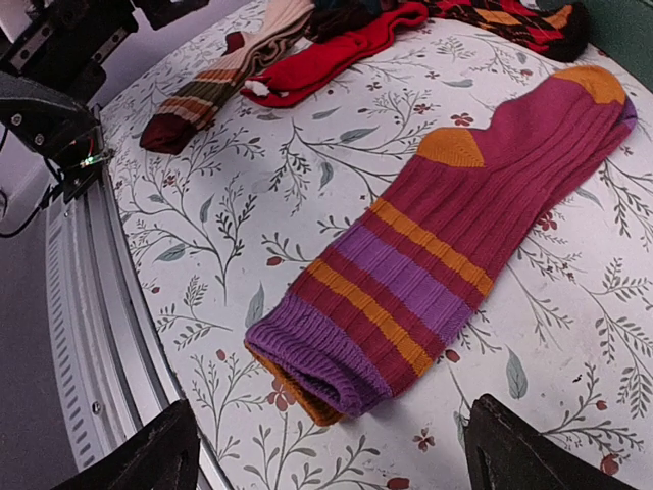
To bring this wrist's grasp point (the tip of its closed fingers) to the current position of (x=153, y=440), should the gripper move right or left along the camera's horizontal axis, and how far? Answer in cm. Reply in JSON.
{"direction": "left", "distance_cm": 4.4}

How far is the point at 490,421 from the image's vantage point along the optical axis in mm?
80

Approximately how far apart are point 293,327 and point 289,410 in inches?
1.84

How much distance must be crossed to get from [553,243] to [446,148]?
0.090m

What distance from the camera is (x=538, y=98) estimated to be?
215mm

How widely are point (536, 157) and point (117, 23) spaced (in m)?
0.295

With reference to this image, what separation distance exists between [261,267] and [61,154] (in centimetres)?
39.5

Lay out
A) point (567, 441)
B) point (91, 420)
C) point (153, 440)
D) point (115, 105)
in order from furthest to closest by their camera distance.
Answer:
point (115, 105) → point (91, 420) → point (567, 441) → point (153, 440)

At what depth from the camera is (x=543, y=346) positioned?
149 millimetres

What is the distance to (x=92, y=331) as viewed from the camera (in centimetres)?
24.5

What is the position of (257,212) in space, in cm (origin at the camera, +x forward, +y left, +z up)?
(25.3, 5.2, 2.2)

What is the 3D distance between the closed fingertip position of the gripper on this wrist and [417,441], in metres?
0.080

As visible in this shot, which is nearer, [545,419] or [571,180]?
[545,419]

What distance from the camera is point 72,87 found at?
0.544 ft

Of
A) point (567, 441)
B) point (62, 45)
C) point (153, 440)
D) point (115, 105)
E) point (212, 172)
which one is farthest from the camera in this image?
point (115, 105)

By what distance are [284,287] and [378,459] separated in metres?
0.115

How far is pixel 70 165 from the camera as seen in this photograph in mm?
394

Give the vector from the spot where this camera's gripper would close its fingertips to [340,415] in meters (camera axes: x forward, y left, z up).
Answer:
(0.059, -0.004, -0.030)

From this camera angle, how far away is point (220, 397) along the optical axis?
7.38 inches

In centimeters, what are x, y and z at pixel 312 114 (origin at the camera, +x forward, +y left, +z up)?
(29.5, 1.4, 11.4)

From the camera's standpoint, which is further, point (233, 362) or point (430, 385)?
point (233, 362)

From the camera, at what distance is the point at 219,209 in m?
0.268

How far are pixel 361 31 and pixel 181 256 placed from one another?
30.0cm

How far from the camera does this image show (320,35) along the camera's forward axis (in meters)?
0.331

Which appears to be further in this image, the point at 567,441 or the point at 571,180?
the point at 571,180

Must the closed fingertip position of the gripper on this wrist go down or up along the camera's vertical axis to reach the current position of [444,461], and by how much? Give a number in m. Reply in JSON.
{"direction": "down", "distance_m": 0.052}

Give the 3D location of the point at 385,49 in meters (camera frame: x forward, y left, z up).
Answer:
(0.321, -0.059, 0.201)
